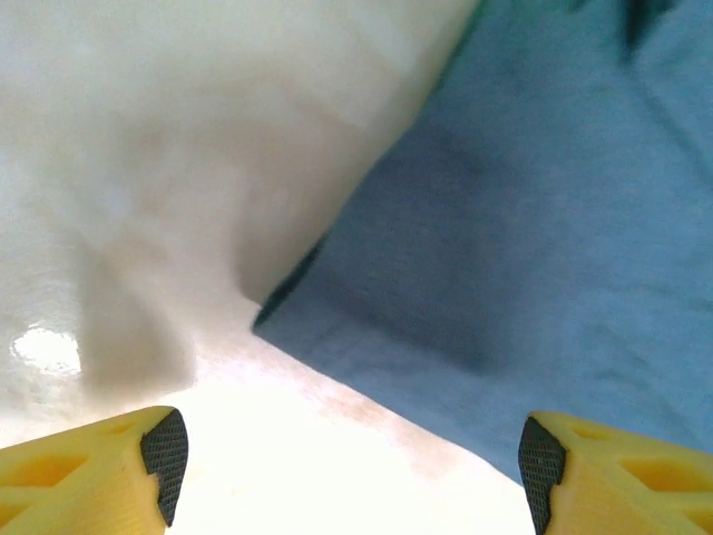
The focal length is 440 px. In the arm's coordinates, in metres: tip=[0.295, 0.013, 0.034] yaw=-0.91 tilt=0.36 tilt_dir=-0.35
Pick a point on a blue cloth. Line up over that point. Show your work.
Blue cloth: at (514, 268)
Spot straight below the gripper: (329, 387)
Offset right in the image ≈ 0.054 m
Offset up in the image ≈ 0.027 m
Image right, in the arm's axes = (cos(yaw), sin(yaw)) = (cos(-0.91), sin(-0.91)) = (0.614, -0.790)
Image up, in the arm's axes = (-sin(yaw), cos(yaw)) = (0.790, 0.614)
Move = offset right * image right + offset up * image up = 0.054 * (0.614, -0.790) + 0.027 * (0.790, 0.614) = (0.054, -0.026) m
Goal = tip + move = (0.295, 0.013) + (0.054, -0.026) = (0.349, -0.013) m
Length of the move = sqrt(0.054^2 + (-0.026)^2) = 0.060 m
Lined up to begin with (within 0.02 m)? 0.060 >= 0.02, so no
